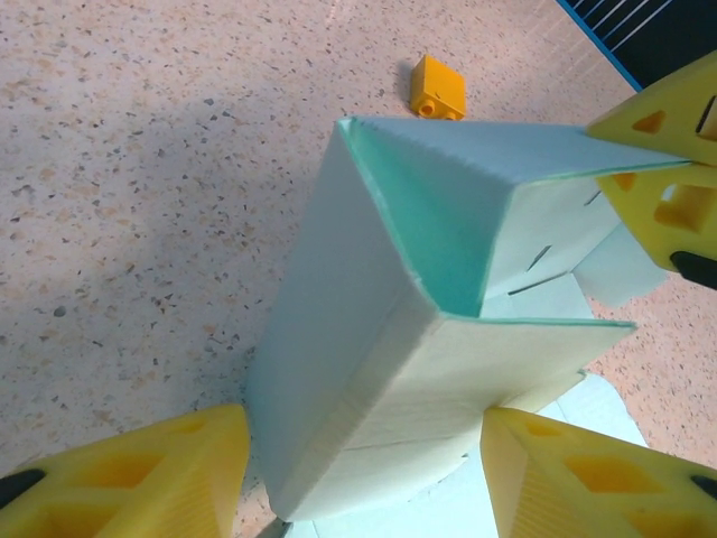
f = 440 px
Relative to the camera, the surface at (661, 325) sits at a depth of 12.0in.
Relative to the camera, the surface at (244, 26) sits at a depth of 8.9in.
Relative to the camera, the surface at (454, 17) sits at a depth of 14.0in.
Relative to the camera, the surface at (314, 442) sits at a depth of 3.6in.
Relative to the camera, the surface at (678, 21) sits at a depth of 20.0in.
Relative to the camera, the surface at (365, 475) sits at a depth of 4.1in.
